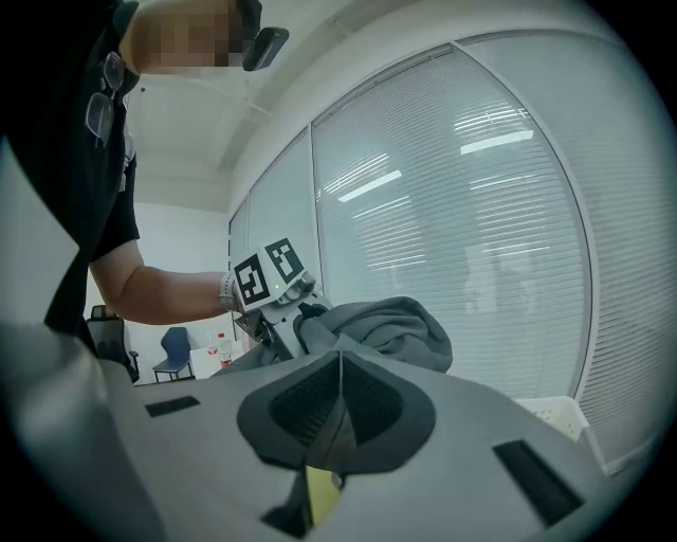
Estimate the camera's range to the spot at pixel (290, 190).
105.0 cm
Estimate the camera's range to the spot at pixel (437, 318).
50.7 cm
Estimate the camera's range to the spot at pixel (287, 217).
106.2 cm
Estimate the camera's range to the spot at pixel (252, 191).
156.5 cm
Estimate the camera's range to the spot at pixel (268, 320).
17.9 cm
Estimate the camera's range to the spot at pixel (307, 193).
92.5 cm
